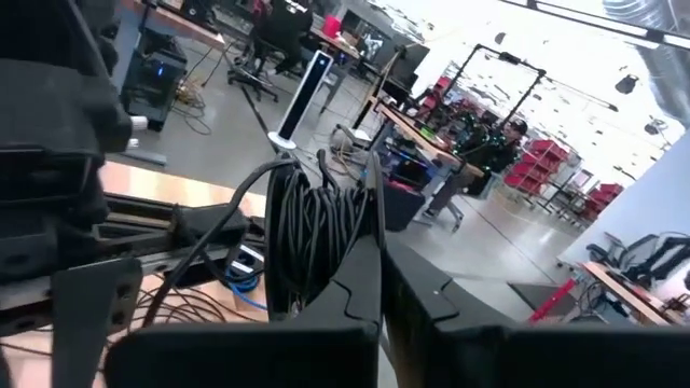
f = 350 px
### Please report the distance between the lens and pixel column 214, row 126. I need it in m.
approximately 2.93 meters

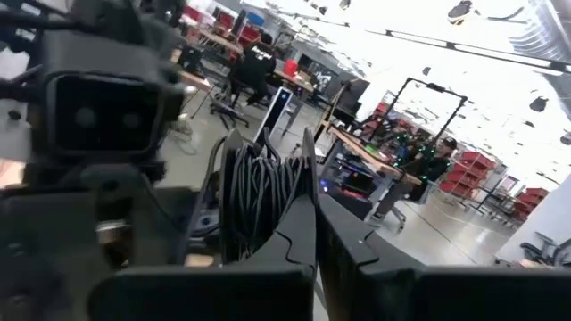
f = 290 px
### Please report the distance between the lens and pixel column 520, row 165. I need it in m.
approximately 4.83 meters

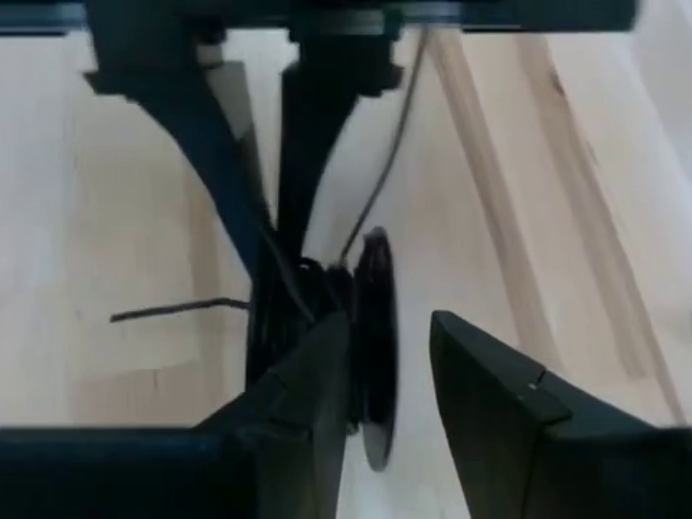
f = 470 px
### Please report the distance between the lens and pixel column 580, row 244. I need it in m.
approximately 0.19 meters

